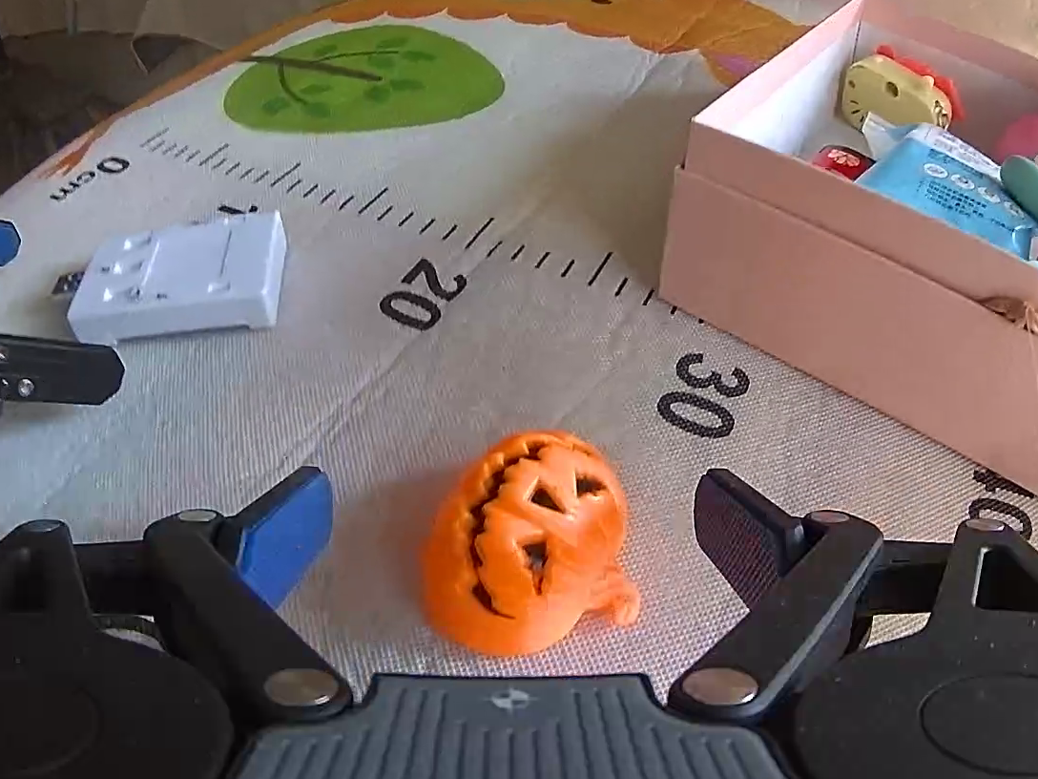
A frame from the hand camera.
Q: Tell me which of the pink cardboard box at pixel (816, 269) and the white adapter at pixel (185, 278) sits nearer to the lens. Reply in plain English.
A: Depth-wise, of the pink cardboard box at pixel (816, 269) and the white adapter at pixel (185, 278), the nearer is the pink cardboard box.
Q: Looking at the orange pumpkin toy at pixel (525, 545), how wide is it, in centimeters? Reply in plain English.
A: To fit around the orange pumpkin toy at pixel (525, 545), the fingers should spread 4.6 cm.
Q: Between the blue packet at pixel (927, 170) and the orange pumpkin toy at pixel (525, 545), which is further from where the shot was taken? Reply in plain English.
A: Depth comparison of the orange pumpkin toy at pixel (525, 545) and the blue packet at pixel (927, 170): the farther is the blue packet.
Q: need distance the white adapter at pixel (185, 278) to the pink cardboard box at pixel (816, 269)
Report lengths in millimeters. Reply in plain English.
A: Straight-line distance, the white adapter at pixel (185, 278) to the pink cardboard box at pixel (816, 269): 203 mm.
